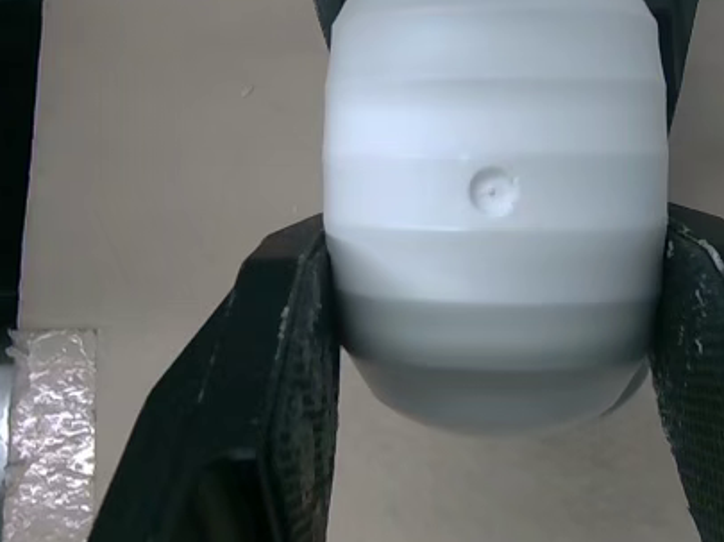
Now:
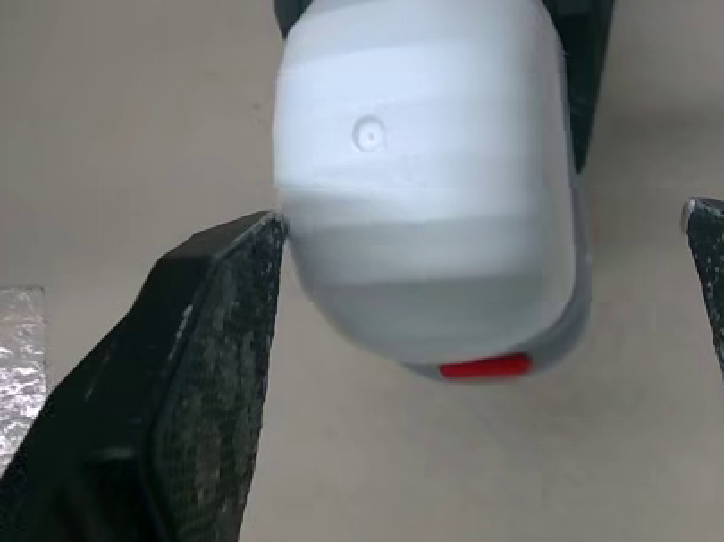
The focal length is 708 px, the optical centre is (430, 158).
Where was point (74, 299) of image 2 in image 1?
[127, 344]
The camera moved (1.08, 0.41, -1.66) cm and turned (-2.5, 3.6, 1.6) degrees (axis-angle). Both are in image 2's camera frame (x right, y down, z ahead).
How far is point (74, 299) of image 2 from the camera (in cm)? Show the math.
In image 1: (127, 344)
Lens distortion: small
Without the rotation = (127, 344) rotated by (2.5, -3.6, -1.6) degrees = (82, 325)
Disparity in y = 325 − 299 = 26 px
Pixels from centre = 325 − 158 = 167 px
Depth = (focal length × move down − pixels from centre × move ahead) ÷ disparity = (708 × 0.41 − 167 × (-1.66)) ÷ 26 = (290.28 − (-277.22)) ÷ 26 = 567.5 ÷ 26 = 21.8 cm
